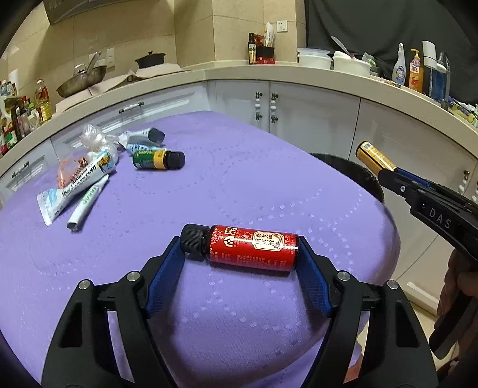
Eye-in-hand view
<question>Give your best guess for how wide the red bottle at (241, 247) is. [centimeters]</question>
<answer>2.3 centimeters, roughly.</answer>
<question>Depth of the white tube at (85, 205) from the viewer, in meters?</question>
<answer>The depth is 0.147 meters.</answer>
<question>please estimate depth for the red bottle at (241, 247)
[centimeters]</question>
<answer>10.3 centimeters or so.</answer>
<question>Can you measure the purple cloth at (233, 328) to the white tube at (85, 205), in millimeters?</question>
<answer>Looks like 186 millimeters.</answer>
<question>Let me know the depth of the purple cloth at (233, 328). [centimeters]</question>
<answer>I'd say 8.0 centimeters.</answer>
